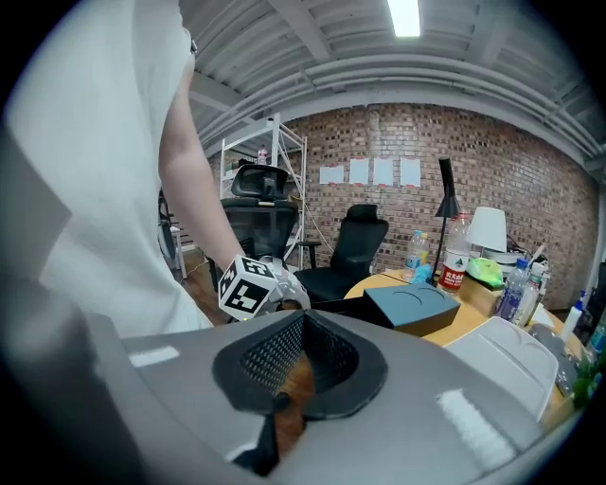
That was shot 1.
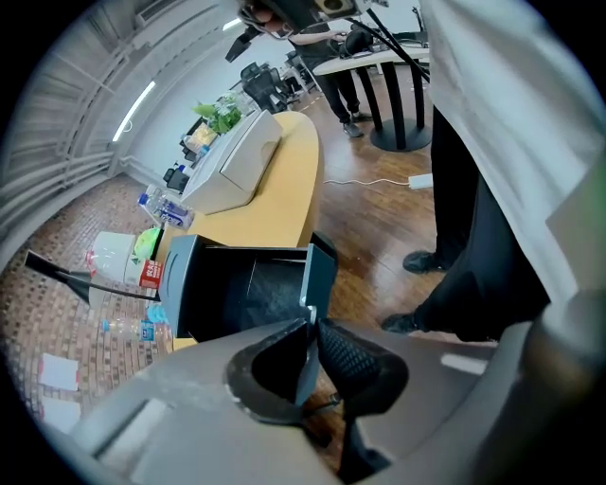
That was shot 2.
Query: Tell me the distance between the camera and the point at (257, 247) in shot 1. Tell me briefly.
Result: Approximately 0.854 m.
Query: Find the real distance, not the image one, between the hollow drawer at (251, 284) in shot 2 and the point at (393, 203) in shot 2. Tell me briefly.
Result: That's roughly 1.127 m.
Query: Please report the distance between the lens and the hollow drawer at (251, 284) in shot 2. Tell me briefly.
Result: Somewhere near 0.160 m.
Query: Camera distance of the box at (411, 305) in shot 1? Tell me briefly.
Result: The box at (411, 305) in shot 1 sits about 0.278 m away.
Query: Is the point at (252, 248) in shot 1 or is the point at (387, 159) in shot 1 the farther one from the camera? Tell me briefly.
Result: The point at (387, 159) in shot 1 lies farther out.
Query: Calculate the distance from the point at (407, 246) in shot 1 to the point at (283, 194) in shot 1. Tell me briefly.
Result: Somewhere around 1.318 m.
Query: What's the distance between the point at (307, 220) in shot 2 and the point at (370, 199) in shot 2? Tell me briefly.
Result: Somewhere around 1.088 m.
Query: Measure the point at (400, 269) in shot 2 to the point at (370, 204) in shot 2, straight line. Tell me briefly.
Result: About 0.533 m apart.
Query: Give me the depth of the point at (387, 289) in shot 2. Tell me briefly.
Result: I'd say 0.811 m.
